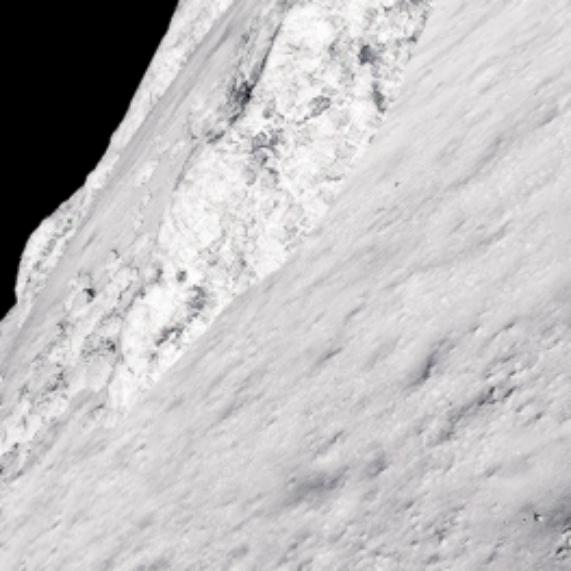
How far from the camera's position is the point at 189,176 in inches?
594

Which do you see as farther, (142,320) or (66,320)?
(66,320)

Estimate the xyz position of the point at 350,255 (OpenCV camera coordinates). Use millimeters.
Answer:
(1039, -435, 12630)

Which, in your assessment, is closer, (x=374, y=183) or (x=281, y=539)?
(x=281, y=539)

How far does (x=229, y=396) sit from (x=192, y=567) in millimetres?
3421

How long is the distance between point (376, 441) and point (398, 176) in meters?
5.72

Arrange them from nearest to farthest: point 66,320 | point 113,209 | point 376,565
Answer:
point 376,565
point 66,320
point 113,209

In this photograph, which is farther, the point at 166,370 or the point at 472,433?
the point at 166,370

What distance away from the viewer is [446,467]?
7867 millimetres

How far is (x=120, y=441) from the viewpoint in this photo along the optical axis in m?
14.6

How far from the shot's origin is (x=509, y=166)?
11.0 m

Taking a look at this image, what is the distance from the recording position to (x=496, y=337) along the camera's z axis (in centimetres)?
877

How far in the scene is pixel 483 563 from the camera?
670 cm

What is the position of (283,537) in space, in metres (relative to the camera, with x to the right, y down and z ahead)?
(-0.05, 3.41, 9.01)

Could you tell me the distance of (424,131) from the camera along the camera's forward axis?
13.5 metres

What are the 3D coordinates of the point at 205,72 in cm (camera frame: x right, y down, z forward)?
(-286, -683, 2417)

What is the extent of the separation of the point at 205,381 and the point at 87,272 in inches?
418

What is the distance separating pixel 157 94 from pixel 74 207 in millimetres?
7567

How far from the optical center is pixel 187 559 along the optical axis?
1022cm

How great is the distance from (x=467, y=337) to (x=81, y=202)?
27.0m

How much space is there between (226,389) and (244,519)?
3293 millimetres

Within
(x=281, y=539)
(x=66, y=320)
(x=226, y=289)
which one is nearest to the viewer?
(x=281, y=539)

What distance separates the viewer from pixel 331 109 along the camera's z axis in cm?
1434
